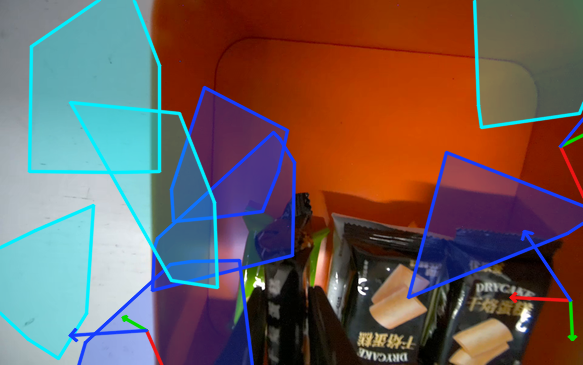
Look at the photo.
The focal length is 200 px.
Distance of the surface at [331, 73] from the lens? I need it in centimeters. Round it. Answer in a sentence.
Looking through the camera, the surface at [331, 73] is about 12 cm away.
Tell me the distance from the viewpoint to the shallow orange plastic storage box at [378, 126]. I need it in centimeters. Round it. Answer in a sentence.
From the viewpoint of this photo, the shallow orange plastic storage box at [378, 126] is 12 cm away.
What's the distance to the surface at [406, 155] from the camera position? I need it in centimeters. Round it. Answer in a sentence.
From where the picture was taken, the surface at [406, 155] is about 12 cm away.
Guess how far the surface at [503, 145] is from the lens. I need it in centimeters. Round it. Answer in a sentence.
Relative to the camera, the surface at [503, 145] sits at a depth of 12 cm.
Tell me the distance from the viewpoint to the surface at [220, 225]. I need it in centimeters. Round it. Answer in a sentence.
The surface at [220, 225] lies at roughly 13 cm from the camera.
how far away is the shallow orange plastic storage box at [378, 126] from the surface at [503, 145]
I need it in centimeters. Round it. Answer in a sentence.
From the surface at [503, 145] to the shallow orange plastic storage box at [378, 126] it is 7 cm.
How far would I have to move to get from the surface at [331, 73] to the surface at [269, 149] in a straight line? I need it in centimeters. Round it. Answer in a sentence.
Going straight from the surface at [331, 73] to the surface at [269, 149] covers 5 cm.
